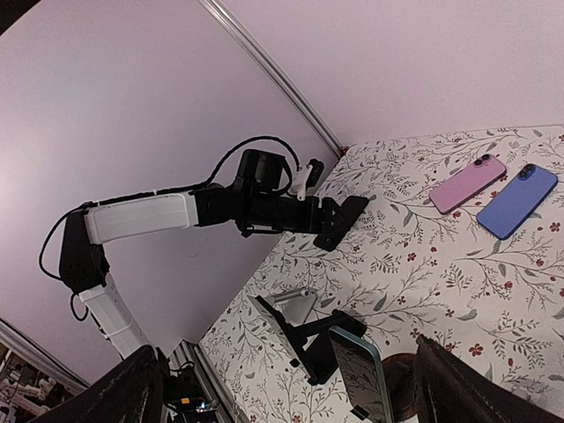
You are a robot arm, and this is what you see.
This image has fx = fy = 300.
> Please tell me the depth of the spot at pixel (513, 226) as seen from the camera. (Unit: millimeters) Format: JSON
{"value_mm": 339}
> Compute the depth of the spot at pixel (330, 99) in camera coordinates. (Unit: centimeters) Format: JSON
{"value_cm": 78.3}
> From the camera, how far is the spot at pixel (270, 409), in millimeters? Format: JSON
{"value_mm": 416}
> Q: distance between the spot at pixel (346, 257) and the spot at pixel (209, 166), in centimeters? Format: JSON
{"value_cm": 42.0}
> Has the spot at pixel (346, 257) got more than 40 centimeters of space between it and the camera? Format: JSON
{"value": true}
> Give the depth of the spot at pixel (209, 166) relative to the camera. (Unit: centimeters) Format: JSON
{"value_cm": 75.4}
